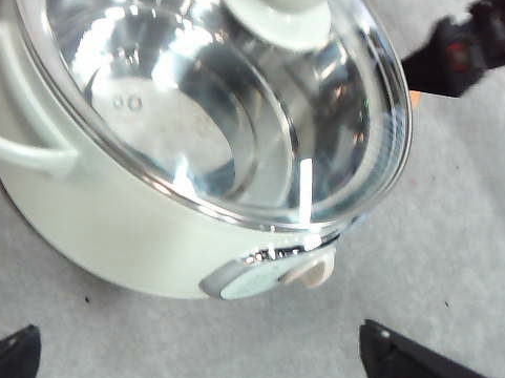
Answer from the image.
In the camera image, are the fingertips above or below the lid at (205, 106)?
below
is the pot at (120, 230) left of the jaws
yep
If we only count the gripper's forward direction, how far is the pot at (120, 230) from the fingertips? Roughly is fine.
approximately 5 inches
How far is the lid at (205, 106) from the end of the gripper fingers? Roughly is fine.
approximately 12 inches
